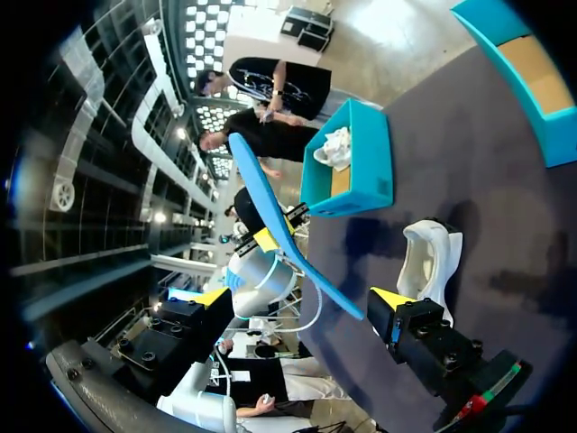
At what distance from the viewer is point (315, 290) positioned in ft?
2.693

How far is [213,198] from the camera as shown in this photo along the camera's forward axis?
7.089 m

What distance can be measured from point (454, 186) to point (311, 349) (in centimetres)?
87.4

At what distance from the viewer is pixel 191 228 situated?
674.7 centimetres

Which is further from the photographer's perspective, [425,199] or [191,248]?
[191,248]

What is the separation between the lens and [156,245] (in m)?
5.296

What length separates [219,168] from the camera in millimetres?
6731

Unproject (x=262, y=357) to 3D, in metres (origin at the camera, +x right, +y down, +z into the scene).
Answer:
(-0.687, 2.425, 2.713)

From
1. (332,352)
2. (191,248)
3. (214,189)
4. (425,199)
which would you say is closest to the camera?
(425,199)

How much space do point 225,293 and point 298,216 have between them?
0.212 metres

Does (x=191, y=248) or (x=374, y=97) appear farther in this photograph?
(x=191, y=248)

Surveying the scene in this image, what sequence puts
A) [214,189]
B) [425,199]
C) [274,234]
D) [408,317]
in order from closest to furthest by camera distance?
1. [408,317]
2. [274,234]
3. [425,199]
4. [214,189]

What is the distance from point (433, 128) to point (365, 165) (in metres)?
0.205

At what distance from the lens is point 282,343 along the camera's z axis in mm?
3458

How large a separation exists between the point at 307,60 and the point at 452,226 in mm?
5927

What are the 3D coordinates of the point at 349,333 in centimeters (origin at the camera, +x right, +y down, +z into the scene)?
(15.9, 36.8, 53.7)

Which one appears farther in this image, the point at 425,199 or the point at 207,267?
the point at 207,267

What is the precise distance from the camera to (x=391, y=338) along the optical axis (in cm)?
7.6

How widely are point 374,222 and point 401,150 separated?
0.223 meters

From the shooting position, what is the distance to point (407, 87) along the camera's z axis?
4.026 ft

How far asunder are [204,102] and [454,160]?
7673 mm

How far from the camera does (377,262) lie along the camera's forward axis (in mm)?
490

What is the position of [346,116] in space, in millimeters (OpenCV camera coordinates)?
(144, -332, 524)
